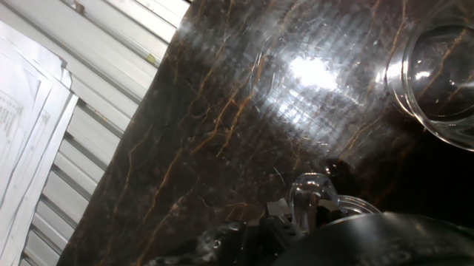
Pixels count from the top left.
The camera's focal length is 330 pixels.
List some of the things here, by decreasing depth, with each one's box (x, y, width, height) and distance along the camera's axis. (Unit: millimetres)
- white paper sheet: [0, 21, 78, 244]; 396 mm
- clear glass bowl: [386, 0, 88, 151]; 266 mm

